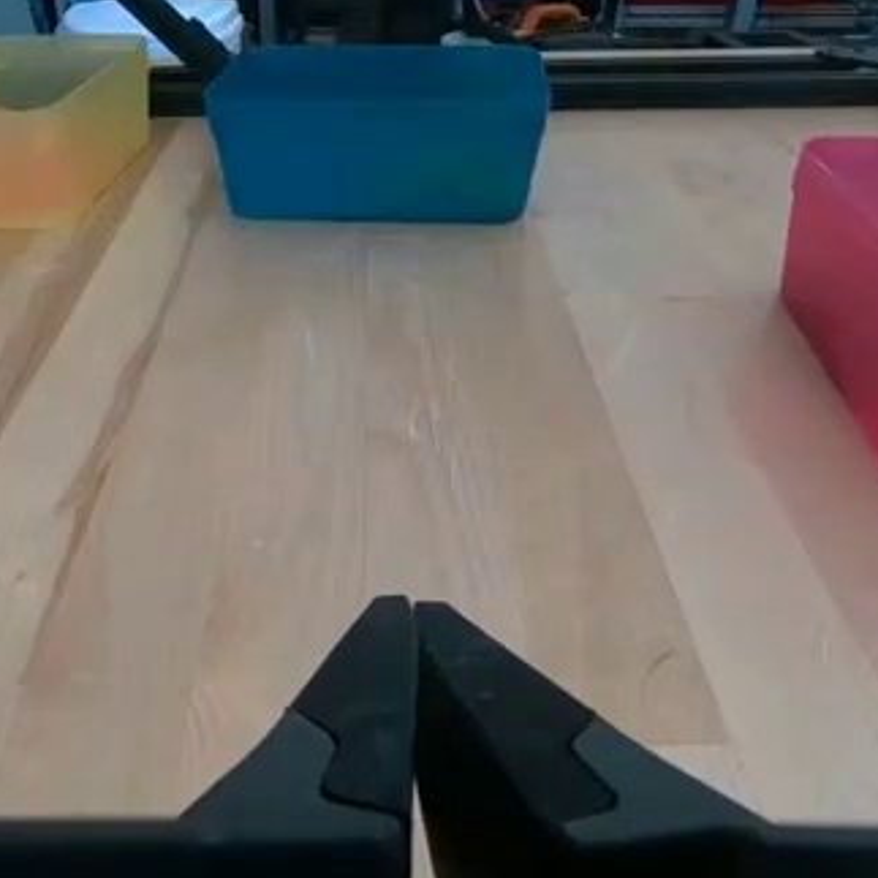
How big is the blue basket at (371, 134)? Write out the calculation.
Actual span ≈ 17.3 cm
Edge pixels: (216, 134), (542, 134)
Apparent span = 542 - 216 = 326 px
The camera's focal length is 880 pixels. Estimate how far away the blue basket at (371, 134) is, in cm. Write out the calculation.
Depth = focal length · actual span / apparent span = 880 · 17.3 / 326 = 46.7 cm
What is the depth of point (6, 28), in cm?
68.5
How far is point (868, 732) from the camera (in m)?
0.226
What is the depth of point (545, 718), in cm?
7.3
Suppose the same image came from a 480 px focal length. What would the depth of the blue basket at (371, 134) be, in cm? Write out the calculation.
Depth = focal length · actual span / apparent span = 480 · 17.3 / 326 = 25.5 cm
